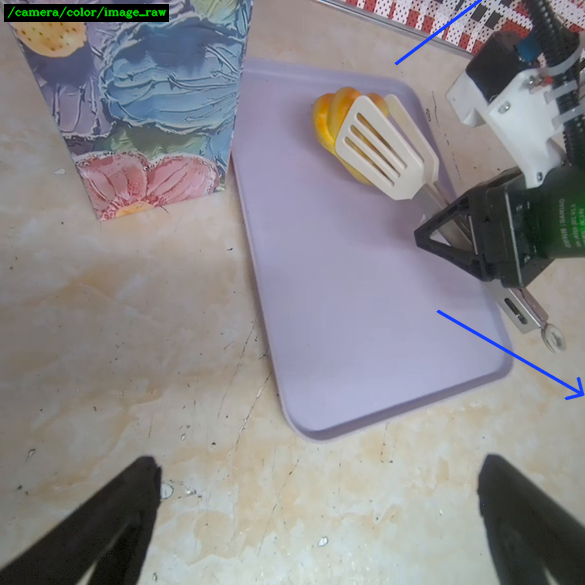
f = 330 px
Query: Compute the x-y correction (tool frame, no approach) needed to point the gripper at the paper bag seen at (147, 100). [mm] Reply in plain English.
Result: Needs 101 mm to the left and 93 mm up to point at the paper bag seen at (147, 100).
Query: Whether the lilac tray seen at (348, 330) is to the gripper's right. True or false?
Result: true
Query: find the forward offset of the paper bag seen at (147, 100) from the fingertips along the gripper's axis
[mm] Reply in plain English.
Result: Roughly 165 mm ahead of the tips.
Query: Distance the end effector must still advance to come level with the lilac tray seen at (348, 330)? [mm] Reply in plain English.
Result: 202 mm.
